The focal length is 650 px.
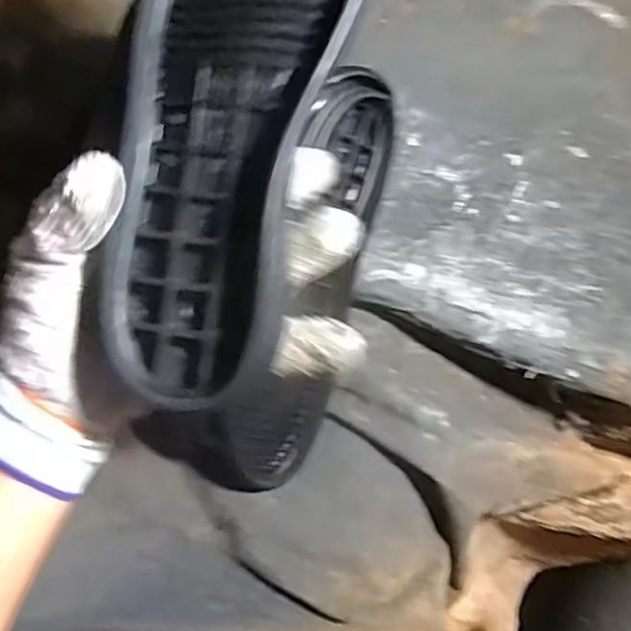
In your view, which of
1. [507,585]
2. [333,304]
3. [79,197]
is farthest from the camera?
[507,585]

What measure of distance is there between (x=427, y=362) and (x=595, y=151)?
217 mm

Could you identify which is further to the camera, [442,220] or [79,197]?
[442,220]

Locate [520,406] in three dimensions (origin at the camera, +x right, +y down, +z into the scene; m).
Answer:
(0.160, 0.070, 0.558)

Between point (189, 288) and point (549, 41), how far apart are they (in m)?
0.444

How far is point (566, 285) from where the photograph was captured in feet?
1.645

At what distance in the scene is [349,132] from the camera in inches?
17.84

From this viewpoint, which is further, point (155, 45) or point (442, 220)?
point (442, 220)

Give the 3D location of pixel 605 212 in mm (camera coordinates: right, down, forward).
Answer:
(220, -83, 530)

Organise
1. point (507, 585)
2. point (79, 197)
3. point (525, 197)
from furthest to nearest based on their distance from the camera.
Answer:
point (507, 585), point (525, 197), point (79, 197)

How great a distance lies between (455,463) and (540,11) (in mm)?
394

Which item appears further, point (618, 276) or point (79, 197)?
point (618, 276)

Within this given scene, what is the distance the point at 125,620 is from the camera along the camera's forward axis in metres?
0.450

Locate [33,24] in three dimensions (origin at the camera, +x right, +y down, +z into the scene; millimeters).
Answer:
(-246, -255, 519)

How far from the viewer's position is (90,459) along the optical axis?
0.316 metres

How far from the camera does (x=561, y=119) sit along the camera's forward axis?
0.549 m

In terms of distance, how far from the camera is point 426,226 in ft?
1.658

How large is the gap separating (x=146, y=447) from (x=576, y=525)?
370 mm

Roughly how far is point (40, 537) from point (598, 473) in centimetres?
43.1

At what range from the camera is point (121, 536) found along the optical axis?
479mm

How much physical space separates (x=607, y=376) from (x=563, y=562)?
0.296 meters

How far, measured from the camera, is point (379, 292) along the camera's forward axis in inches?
19.59

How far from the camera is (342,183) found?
45.5 cm
